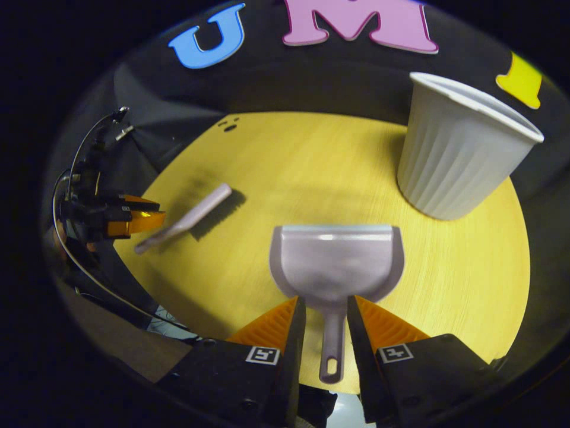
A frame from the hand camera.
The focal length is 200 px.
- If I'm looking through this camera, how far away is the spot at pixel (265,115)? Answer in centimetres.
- The depth is 63.8 centimetres.
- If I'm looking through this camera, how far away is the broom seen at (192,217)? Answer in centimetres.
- The depth is 32.8 centimetres.
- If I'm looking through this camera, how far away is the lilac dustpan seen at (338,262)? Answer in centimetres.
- The depth is 26.6 centimetres.
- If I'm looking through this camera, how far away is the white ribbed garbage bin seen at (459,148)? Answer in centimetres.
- The depth is 13.0 centimetres.
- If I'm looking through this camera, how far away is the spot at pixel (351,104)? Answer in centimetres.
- The depth is 43.9 centimetres.
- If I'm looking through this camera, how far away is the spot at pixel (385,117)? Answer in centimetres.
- The depth is 42.9 centimetres.
